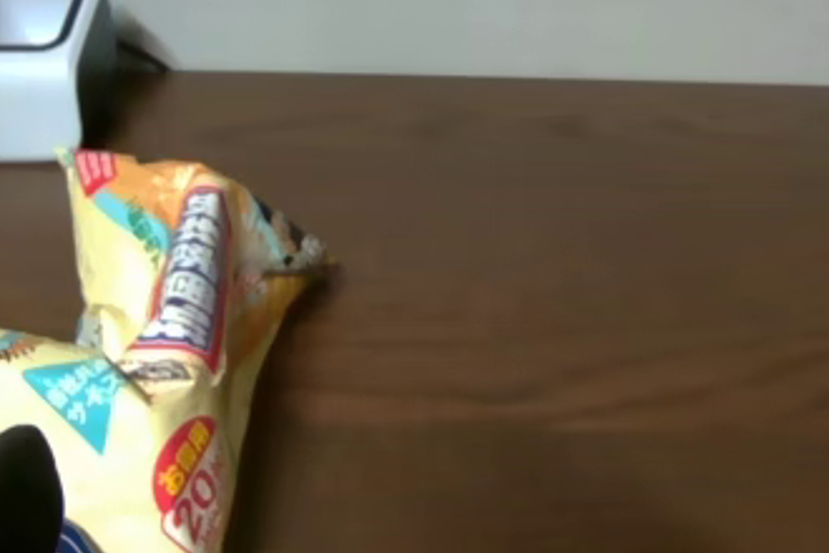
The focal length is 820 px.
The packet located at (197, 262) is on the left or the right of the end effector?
Left
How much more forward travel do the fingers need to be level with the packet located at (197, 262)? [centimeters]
16.6cm
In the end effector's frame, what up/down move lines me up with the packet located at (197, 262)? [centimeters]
6.1cm down
